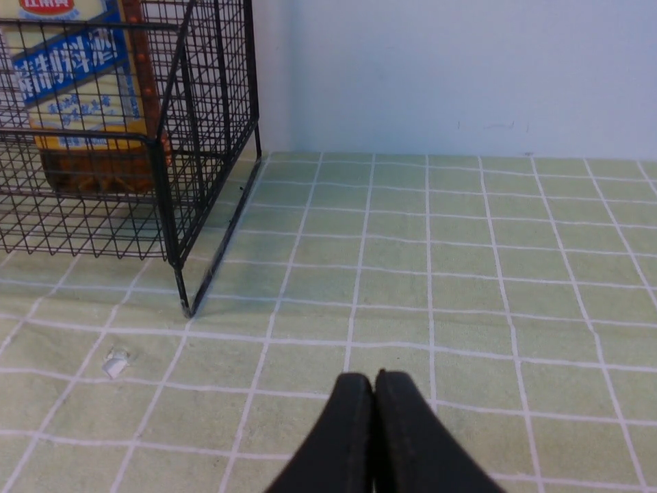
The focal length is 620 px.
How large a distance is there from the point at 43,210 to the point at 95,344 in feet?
0.581

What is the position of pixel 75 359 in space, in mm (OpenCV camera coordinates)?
(-142, 64, 356)

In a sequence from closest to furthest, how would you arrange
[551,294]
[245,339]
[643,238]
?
[245,339] < [551,294] < [643,238]

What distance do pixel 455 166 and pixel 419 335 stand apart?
24.5 centimetres

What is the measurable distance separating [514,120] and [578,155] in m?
0.073

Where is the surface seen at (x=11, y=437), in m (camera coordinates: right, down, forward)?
(-0.155, 0.094, 0.311)

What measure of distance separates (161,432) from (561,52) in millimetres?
442

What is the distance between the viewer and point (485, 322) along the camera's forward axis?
0.381 meters

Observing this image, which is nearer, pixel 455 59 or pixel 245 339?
pixel 245 339

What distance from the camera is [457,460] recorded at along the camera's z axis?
0.082m

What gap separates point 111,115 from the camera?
1.403 ft

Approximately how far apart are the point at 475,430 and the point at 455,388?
2.9 cm

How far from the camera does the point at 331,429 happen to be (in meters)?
0.091

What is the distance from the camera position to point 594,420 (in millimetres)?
316

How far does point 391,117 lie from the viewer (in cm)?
57.5

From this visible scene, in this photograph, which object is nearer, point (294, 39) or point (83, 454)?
point (83, 454)

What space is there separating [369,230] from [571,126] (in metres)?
0.235

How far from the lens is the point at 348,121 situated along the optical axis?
1.902 feet

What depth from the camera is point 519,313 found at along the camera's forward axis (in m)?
0.390

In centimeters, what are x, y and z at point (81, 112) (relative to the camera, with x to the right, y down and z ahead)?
(-16.5, -9.0, 42.6)

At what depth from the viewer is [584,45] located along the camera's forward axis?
20.75 inches

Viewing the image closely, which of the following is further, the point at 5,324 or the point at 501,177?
the point at 501,177

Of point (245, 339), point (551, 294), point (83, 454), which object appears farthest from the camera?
point (551, 294)
